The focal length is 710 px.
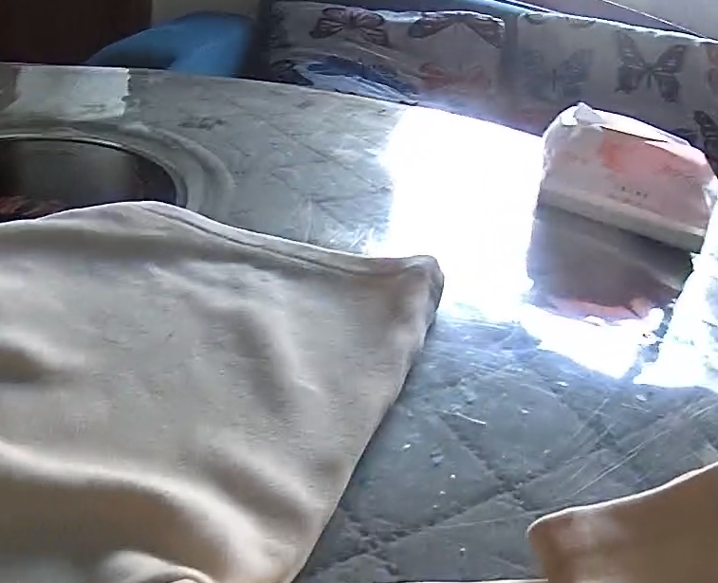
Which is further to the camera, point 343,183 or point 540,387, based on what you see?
point 343,183

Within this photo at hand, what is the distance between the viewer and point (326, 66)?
172.9 centimetres

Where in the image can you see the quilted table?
(652, 476)

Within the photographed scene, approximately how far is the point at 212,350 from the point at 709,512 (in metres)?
0.178

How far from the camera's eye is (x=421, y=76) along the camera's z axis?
1.790 metres

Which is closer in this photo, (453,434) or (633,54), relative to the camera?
(453,434)

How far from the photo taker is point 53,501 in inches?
6.68

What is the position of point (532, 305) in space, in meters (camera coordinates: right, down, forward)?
(0.085, 0.004, 0.340)

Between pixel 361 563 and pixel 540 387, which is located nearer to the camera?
pixel 361 563

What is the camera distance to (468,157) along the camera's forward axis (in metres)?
0.535

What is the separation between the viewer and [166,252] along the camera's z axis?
1.019ft

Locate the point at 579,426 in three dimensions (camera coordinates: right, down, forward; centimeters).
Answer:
(8.6, 4.8, 26.2)

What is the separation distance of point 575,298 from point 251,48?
1.657m

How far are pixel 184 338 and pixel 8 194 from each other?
202 mm

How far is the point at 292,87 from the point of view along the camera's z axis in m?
0.650

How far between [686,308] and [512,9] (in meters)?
1.659

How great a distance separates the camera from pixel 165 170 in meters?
0.423

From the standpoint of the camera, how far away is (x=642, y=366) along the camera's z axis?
0.313 m
